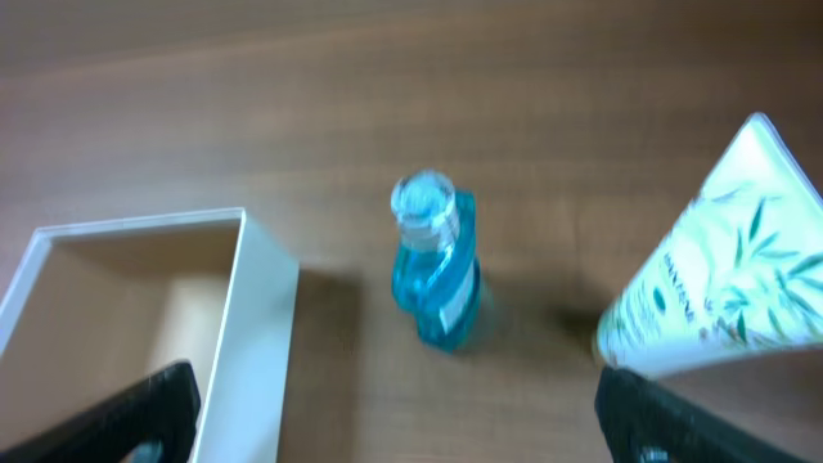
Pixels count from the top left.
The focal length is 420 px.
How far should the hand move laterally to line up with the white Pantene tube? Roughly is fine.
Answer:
125 millimeters right.
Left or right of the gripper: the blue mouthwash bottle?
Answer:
Right.
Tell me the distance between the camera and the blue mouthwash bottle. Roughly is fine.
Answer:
221 millimeters.
